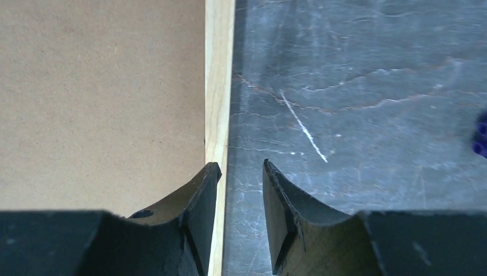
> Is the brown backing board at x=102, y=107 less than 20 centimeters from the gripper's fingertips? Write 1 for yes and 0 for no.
1
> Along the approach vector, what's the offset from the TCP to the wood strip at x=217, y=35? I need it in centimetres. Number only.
4.7
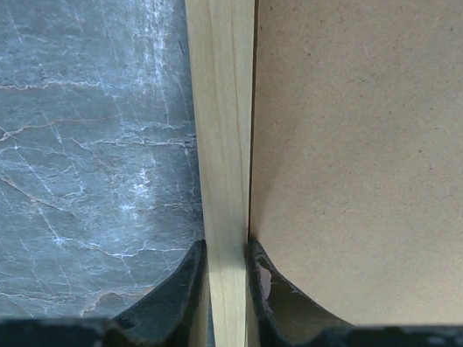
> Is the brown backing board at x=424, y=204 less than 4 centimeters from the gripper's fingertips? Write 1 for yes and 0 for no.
0
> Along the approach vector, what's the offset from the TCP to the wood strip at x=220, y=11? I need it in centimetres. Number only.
1.3
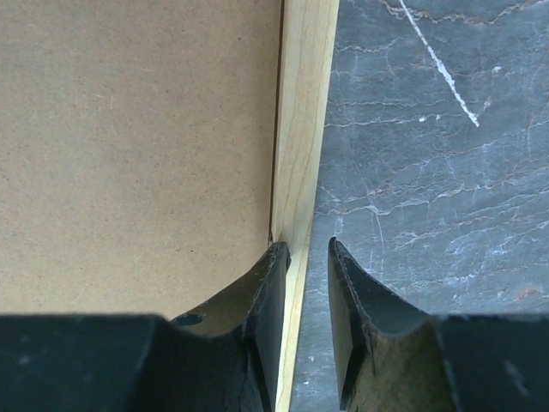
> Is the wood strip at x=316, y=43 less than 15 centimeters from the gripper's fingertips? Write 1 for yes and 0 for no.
1
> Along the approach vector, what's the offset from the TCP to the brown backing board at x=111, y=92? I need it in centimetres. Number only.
2.1
